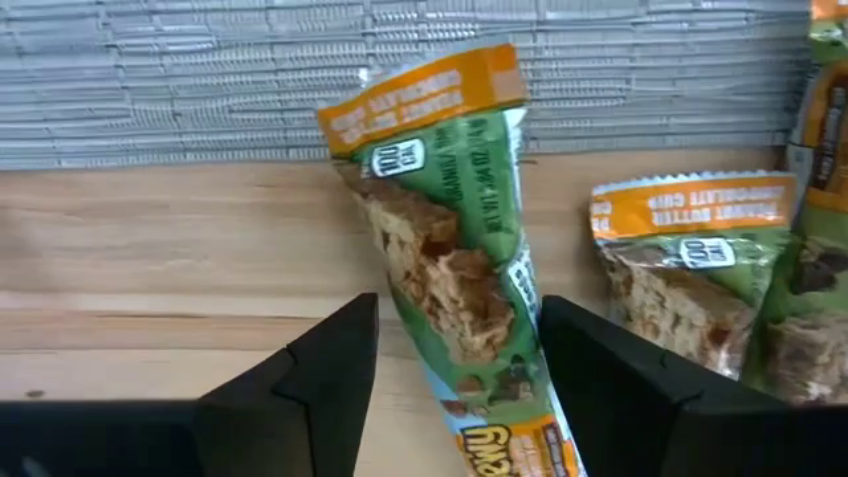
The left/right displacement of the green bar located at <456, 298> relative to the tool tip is 0.4 cm left.
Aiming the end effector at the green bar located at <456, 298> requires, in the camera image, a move up.
